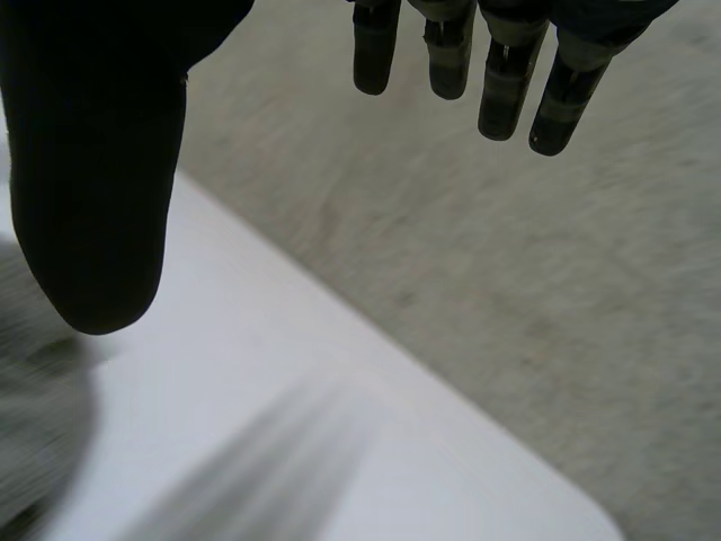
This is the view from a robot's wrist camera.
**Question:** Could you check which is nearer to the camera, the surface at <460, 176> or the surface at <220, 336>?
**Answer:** surface at <220, 336>

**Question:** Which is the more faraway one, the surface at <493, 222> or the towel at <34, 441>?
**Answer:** surface at <493, 222>

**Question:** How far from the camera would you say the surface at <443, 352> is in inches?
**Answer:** 27.8

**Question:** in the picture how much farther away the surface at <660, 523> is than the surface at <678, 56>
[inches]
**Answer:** 3.6

